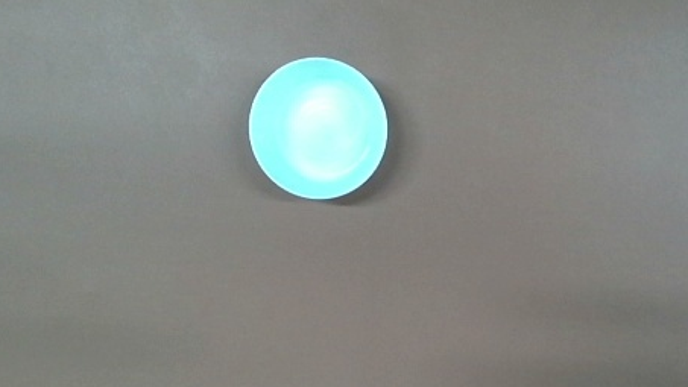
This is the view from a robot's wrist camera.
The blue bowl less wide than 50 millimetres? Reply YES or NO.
NO
